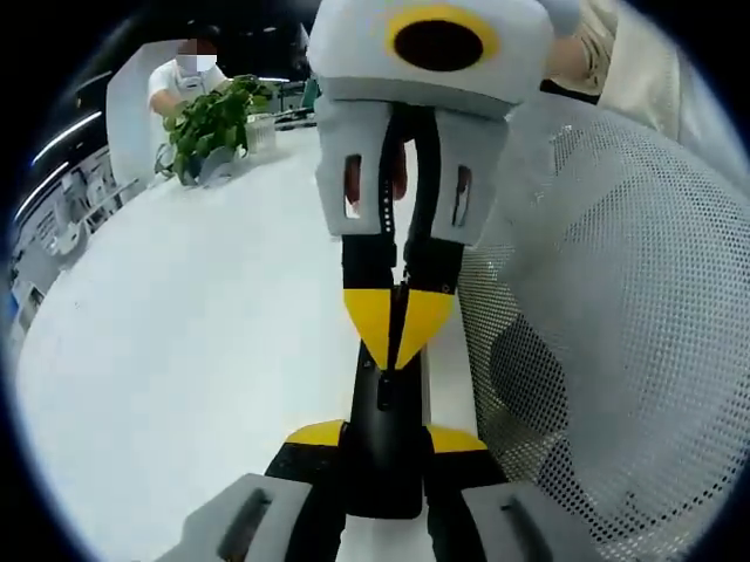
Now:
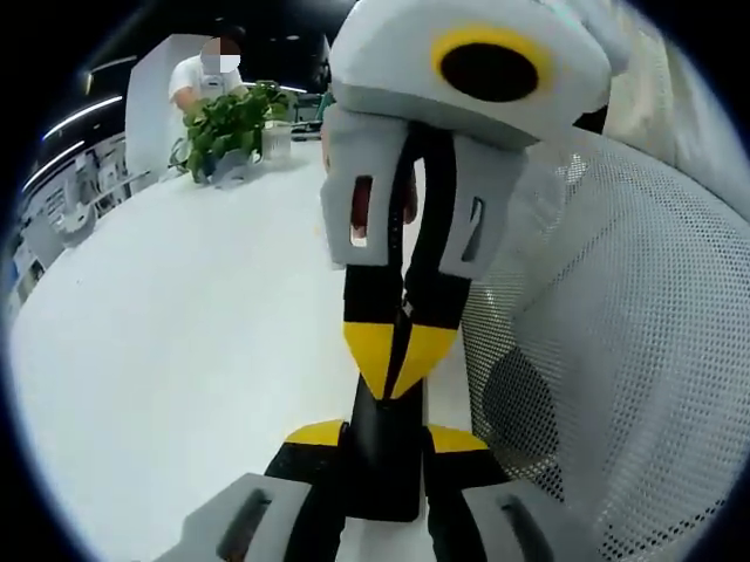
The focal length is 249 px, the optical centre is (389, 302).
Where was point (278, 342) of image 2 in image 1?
[276, 341]
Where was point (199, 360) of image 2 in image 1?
[201, 367]
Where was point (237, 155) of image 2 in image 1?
[222, 152]
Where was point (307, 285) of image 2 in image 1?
[302, 278]
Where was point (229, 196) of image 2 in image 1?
[218, 194]
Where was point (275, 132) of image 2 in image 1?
[259, 125]
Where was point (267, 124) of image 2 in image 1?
[249, 118]
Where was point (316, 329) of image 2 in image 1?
[314, 323]
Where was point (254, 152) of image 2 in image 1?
[240, 148]
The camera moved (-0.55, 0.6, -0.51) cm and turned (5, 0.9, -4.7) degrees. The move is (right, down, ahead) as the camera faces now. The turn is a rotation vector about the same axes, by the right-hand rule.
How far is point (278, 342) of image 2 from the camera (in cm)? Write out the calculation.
Same point in image 1: (276, 341)
Lens distortion: too large to triangulate
Estimated depth ~ 16.3 cm
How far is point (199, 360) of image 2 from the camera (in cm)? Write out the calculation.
Same point in image 1: (201, 367)
Lens distortion: too large to triangulate
Estimated depth ~ 13.7 cm
